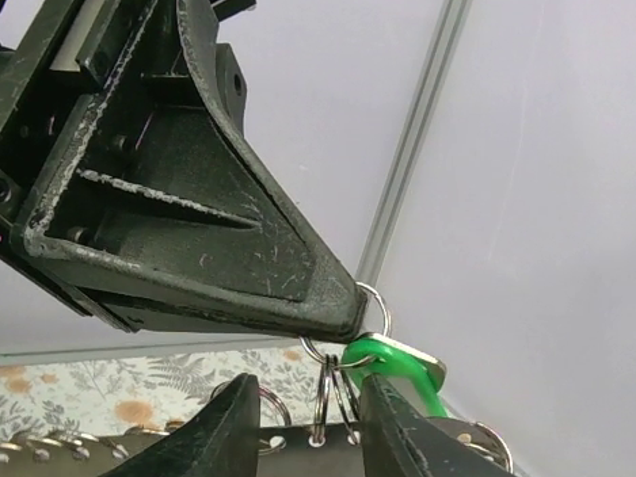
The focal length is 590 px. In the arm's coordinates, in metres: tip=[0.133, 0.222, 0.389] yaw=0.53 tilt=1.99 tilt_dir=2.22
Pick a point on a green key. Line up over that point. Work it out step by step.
Green key: pixel (396, 369)
Spot straight below the gripper: (308, 386)
Error right in the image ≈ 0.019 m
Error up in the image ≈ -0.004 m
Image right, in the arm's axes = (cos(yaw), sin(yaw)) = (cos(0.53), sin(0.53)) = (0.863, 0.506)
Image up, in the arm's axes = (-sin(yaw), cos(yaw)) = (-0.506, 0.863)
Move = error right × image right + error up × image up = 0.019 × (0.863, 0.506) + (-0.004) × (-0.506, 0.863) = (0.018, 0.006) m
New position = tip + move = (0.133, 0.222) + (0.018, 0.006) = (0.151, 0.228) m
Distance to move = √(0.018² + 0.006²) = 0.019 m
Lined up before the move (within 0.02 m)? 0.019 < 0.02, so yes
